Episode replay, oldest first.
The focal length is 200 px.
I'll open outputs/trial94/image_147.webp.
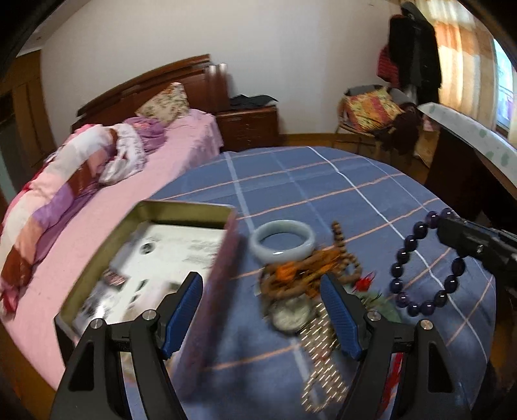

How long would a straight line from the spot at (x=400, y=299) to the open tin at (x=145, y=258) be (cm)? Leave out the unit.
27.9

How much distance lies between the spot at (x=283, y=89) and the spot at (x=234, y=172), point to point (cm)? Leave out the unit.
183.6

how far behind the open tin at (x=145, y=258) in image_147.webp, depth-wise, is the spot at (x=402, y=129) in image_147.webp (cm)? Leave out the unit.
70.6

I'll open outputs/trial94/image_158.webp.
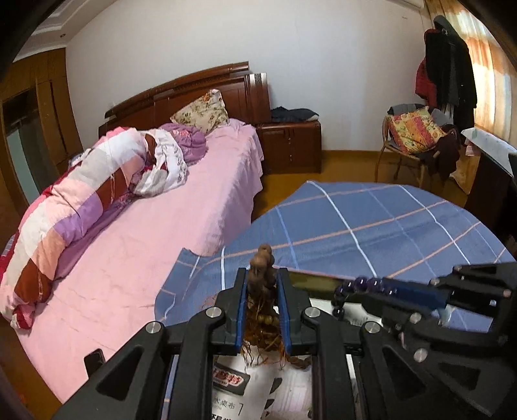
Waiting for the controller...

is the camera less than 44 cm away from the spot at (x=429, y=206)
yes

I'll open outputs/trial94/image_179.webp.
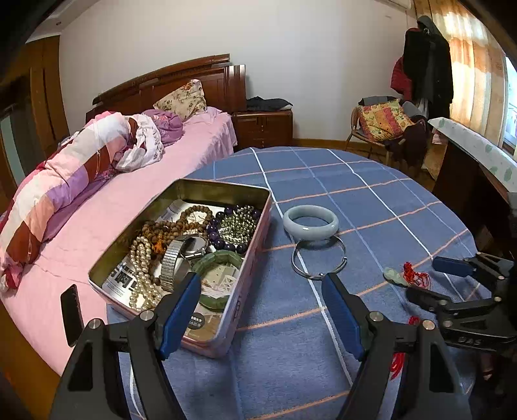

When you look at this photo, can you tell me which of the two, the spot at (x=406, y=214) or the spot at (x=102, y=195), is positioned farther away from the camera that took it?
spot at (x=102, y=195)

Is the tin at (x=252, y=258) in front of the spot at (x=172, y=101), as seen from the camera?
yes

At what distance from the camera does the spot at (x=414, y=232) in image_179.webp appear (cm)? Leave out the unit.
23.6

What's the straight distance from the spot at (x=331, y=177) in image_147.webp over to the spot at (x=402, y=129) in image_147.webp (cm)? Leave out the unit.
110.3

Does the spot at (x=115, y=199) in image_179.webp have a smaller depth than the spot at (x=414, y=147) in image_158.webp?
yes

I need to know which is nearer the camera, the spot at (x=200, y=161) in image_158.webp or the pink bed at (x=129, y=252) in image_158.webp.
pink bed at (x=129, y=252) in image_158.webp

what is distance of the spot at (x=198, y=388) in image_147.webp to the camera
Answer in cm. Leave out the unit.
11.6

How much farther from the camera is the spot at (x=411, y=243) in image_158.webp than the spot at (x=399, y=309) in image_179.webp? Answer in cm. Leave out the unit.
7.4

